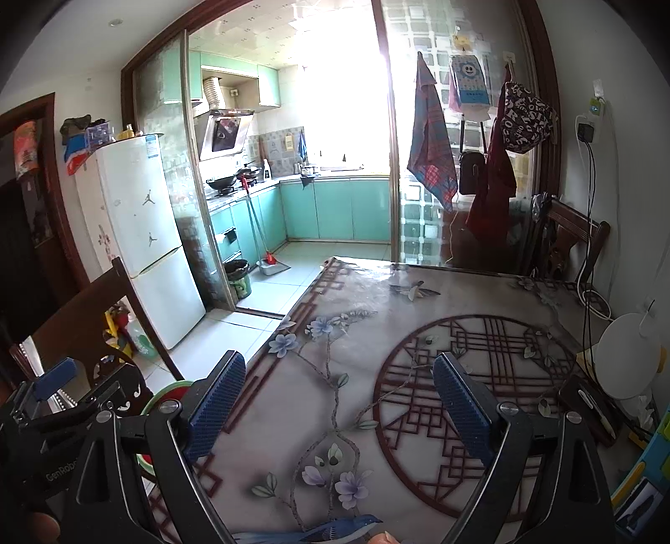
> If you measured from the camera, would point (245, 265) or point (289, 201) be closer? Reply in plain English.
From the camera's viewpoint, the closer of point (245, 265) and point (289, 201) is point (245, 265).
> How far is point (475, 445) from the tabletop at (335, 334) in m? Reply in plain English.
The distance of point (475, 445) from the tabletop at (335, 334) is about 0.440 meters.
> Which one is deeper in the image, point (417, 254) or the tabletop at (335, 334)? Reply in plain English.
Between point (417, 254) and the tabletop at (335, 334), the one that lies farther from the camera is point (417, 254).
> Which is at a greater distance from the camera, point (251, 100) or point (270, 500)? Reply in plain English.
As for point (251, 100) and point (270, 500), the farther away is point (251, 100).
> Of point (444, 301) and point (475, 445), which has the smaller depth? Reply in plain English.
When point (444, 301) and point (475, 445) are compared by distance to the camera, the closer is point (475, 445).
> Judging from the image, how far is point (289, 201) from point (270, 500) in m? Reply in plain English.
The real-world distance between point (289, 201) and point (270, 500) is approximately 2.857 meters.
